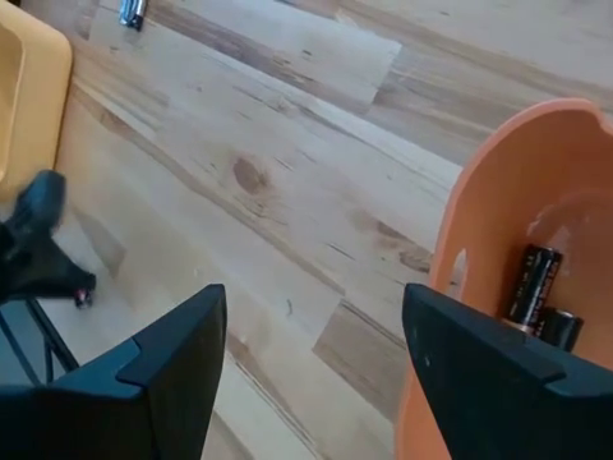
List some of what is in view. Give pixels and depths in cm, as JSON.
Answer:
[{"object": "orange tray", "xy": [503, 192], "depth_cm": 15.5}]

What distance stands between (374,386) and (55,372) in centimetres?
34.5

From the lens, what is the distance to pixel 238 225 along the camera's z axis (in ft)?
0.932

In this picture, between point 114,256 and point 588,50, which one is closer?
point 588,50

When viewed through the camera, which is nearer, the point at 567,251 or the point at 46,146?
the point at 567,251

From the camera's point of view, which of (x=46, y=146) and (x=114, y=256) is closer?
(x=114, y=256)

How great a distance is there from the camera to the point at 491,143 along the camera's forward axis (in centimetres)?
12.7

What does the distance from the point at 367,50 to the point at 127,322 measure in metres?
0.284

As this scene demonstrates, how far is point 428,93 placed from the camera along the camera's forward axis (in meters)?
0.219

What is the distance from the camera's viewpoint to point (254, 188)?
278 millimetres

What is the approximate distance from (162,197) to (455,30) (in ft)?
0.768

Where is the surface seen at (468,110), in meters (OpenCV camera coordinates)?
(0.079, -0.059, 0.208)

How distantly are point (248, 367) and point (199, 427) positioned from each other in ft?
0.659

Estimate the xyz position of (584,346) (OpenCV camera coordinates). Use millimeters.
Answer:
(115, 48, 179)

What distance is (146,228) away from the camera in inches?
13.26

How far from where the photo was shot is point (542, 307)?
0.185 meters

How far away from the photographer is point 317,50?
25.6cm

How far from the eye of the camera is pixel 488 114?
20.4cm
